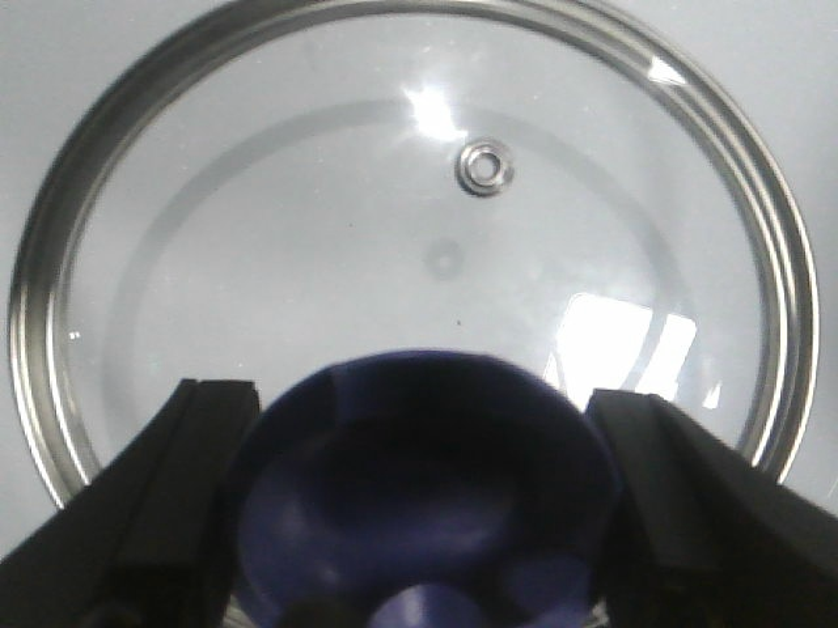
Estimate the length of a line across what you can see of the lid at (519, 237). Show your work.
Actual size ≈ 17.4 cm
Edge pixels: (21, 255), (801, 228)
Apparent size = √((801 - 21)² + (255 - 228)²) = 780 px
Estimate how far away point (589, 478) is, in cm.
8.9
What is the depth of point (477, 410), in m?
0.09
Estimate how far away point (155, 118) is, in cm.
14.3
